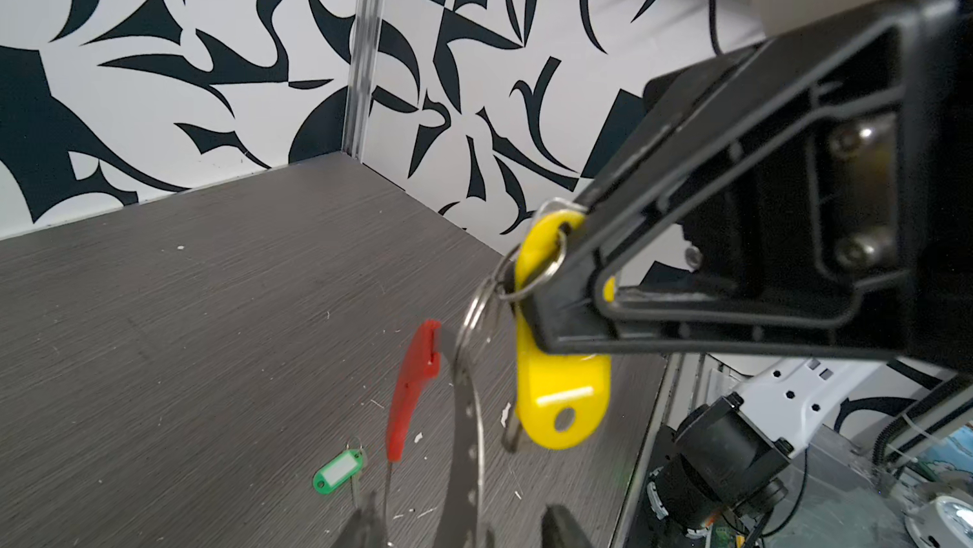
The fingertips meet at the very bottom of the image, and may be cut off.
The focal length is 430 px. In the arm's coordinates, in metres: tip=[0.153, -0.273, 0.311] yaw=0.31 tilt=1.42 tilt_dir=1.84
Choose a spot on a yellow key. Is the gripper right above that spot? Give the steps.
Yellow key: pixel (560, 399)
Spot straight below the gripper: below the image
Offset right in the image ≈ 0.016 m
Offset up in the image ≈ 0.016 m
Image right, in the arm's axes = (cos(yaw), sin(yaw)) = (cos(0.31), sin(0.31)) = (0.952, 0.305)
Image up, in the arm's axes = (-sin(yaw), cos(yaw)) = (-0.305, 0.952)
Move = offset right · image right + offset up · image up = 0.016 · (0.952, 0.305) + 0.016 · (-0.305, 0.952) = (0.010, 0.020) m
Target = tip + move = (0.153, -0.273) + (0.010, 0.020) = (0.163, -0.253) m
Length of the move = √(0.010² + 0.020²) = 0.022 m
Lined up (within 0.02 m)? 0.022 ≥ 0.02, so no
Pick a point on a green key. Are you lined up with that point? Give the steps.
Green key: pixel (339, 472)
Spot straight below the gripper: below the image
Offset right in the image ≈ -0.033 m
Offset up in the image ≈ 0.187 m
Image right, in the arm's axes = (cos(yaw), sin(yaw)) = (cos(0.31), sin(0.31)) = (0.952, 0.305)
Image up, in the arm's axes = (-sin(yaw), cos(yaw)) = (-0.305, 0.952)
Move = offset right · image right + offset up · image up = -0.033 · (0.952, 0.305) + 0.187 · (-0.305, 0.952) = (-0.088, 0.168) m
Target = tip + move = (0.153, -0.273) + (-0.088, 0.168) = (0.065, -0.105) m
Length of the move = √((-0.088)² + 0.168²) = 0.190 m
Lined up (within 0.02 m)? 0.190 ≥ 0.02, so no
